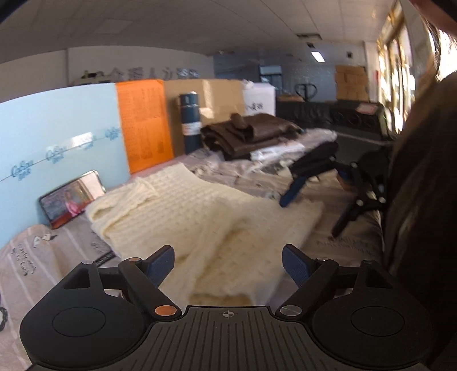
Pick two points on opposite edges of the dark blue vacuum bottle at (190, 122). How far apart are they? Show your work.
Actual size ≈ 6.1 cm
Edges: (181, 123), (200, 121)
Size in pixels = √((200 − 181)² + (123 − 121)²) = 19 px
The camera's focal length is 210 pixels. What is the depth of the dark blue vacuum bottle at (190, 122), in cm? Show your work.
Depth = focal length × actual size ÷ size in pixels = 210 × 6.1 ÷ 19 = 67.4 cm
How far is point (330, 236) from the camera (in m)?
0.236
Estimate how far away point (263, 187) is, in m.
0.392
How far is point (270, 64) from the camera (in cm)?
523.5
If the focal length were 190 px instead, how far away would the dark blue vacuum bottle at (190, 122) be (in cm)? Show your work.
Depth = focal length × actual size ÷ size in pixels = 190 × 6.1 ÷ 19 = 61.0 cm
